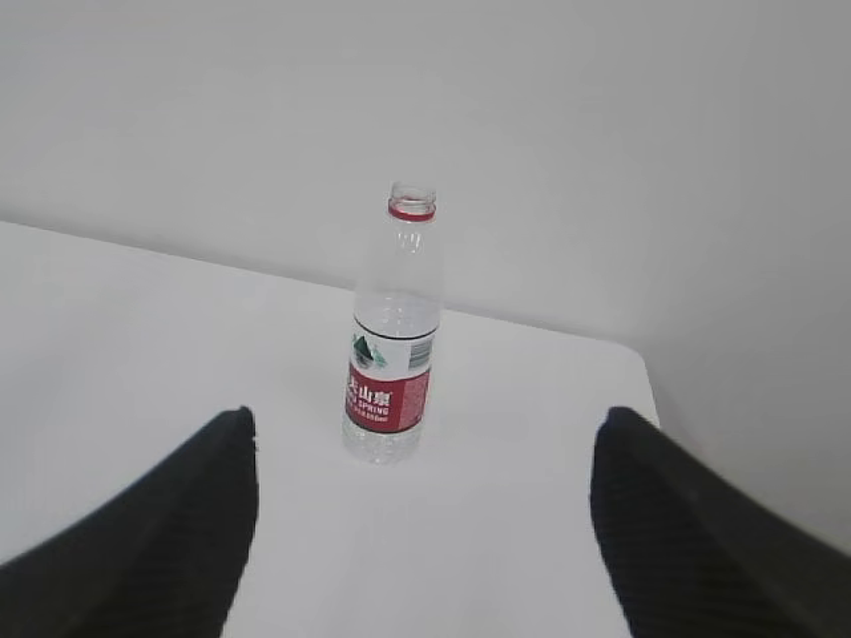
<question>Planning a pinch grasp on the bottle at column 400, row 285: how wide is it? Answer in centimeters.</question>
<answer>5.9 centimeters</answer>
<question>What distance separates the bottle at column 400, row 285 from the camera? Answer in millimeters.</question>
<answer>436 millimeters</answer>
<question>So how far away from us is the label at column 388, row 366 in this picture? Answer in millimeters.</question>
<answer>458 millimeters</answer>
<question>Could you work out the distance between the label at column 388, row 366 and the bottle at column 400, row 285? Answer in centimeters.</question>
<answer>6.2 centimeters</answer>
